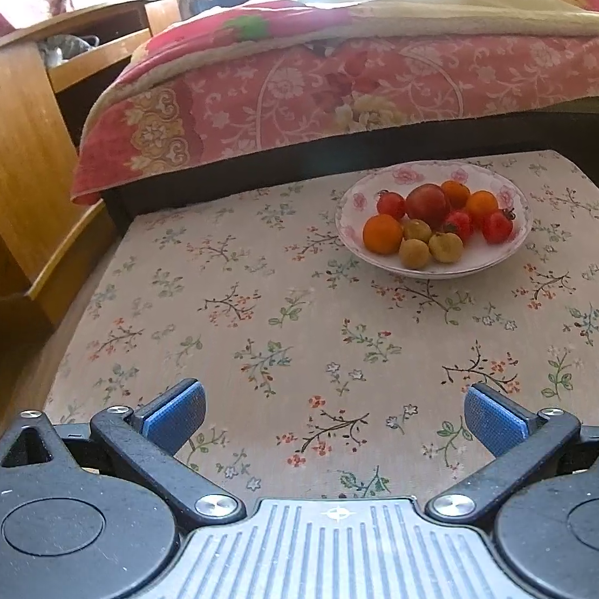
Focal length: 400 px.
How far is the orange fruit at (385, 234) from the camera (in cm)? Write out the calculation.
Physical size: about 3.5 cm
Edges: (362, 234), (402, 234)
Size in pixels = 402 - 362 = 40 px
Distance = focal length * physical size / size in pixels = 400 * 3.5 / 40 = 35.0 cm
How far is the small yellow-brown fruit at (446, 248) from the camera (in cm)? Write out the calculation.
Physical size: about 2.9 cm
Edges: (429, 248), (463, 248)
Size in pixels = 463 - 429 = 34 px
Distance = focal length * physical size / size in pixels = 400 * 2.9 / 34 = 34.1 cm
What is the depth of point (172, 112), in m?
0.44
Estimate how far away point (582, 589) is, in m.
0.03
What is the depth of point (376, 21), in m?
0.39
